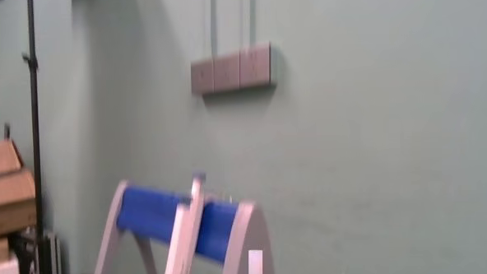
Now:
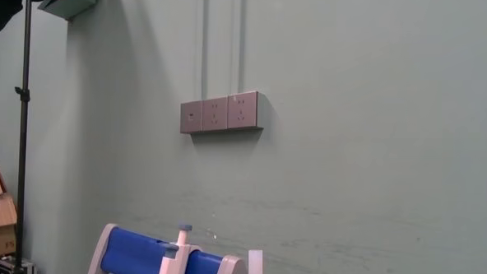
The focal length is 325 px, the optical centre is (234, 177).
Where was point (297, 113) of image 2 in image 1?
[313, 65]
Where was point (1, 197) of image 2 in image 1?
[20, 171]
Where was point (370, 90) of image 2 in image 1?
[392, 34]
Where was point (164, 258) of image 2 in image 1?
[179, 208]
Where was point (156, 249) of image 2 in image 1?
[170, 201]
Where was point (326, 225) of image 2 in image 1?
[345, 181]
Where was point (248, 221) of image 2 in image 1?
[264, 181]
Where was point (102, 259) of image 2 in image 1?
[117, 217]
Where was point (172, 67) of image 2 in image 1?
[180, 26]
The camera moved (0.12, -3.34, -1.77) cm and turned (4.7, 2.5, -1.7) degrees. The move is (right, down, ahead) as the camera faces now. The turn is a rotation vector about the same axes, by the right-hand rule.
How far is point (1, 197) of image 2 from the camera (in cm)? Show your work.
Match in image 1: (20, 171)
Lens distortion: small
Without the rotation = (20, 171) rotated by (-4.7, -2.5, 1.7) degrees = (-1, 191)
Parallax in y = 191 - 197 = -6 px, too small to triangulate
Estimated depth ≈ 160.6 cm
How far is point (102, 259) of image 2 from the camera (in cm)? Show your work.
Match in image 1: (117, 217)
Lens distortion: small
Without the rotation = (117, 217) rotated by (-4.7, -2.5, 1.7) degrees = (97, 241)
Parallax in y = 241 - 259 = -18 px
Pixels from centre = 241 - 177 = 64 px
Depth = (focal length * move down - pixels from centre * move ahead) / parallax = (325 * (-3.34) - 64 * (-1.77)) / (-18) = (-1085.5 - (-113.28)) / (-18) = -972.22 / (-18) = 54.0 cm
